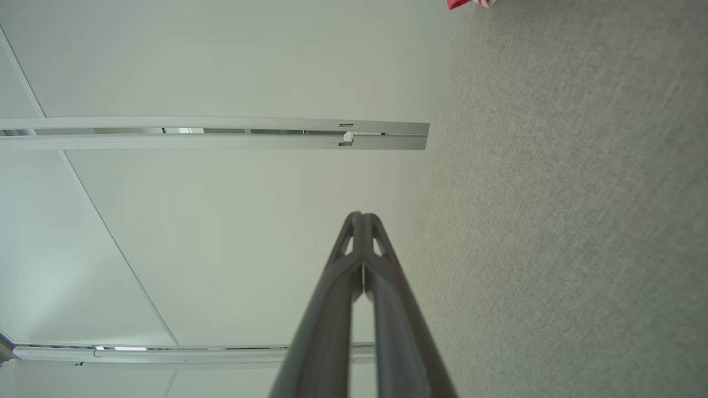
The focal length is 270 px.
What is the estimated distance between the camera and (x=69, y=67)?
1.879ft

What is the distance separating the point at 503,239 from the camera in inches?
8.22

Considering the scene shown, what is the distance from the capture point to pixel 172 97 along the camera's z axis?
63.5 cm

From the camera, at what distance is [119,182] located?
722 mm

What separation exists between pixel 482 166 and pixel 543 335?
0.13 metres

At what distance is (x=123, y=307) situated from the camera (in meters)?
0.97

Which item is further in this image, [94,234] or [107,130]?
[94,234]

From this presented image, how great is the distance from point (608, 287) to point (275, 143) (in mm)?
662

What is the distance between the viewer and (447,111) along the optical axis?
0.32m

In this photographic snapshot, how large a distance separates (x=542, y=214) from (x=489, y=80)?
4.86 inches

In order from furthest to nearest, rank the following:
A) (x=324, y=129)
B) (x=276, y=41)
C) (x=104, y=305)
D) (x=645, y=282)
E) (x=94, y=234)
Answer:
(x=104, y=305)
(x=94, y=234)
(x=324, y=129)
(x=276, y=41)
(x=645, y=282)

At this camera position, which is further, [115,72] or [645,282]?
[115,72]

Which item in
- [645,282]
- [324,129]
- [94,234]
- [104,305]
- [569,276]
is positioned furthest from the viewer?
[104,305]

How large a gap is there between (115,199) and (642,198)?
1017 millimetres

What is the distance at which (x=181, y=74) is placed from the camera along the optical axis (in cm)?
60.9

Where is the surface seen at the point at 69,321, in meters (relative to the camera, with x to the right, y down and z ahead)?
(-1.119, 0.486, 1.013)

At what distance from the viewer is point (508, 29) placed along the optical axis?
20.2 cm

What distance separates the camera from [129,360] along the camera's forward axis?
1090 mm

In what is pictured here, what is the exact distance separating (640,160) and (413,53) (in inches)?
22.93

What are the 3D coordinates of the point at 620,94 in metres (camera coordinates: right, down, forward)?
(0.123, -0.048, 0.121)

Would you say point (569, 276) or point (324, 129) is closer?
point (569, 276)

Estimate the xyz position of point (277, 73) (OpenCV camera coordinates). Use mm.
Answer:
(-171, -278, 609)

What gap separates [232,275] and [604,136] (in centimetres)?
97.3
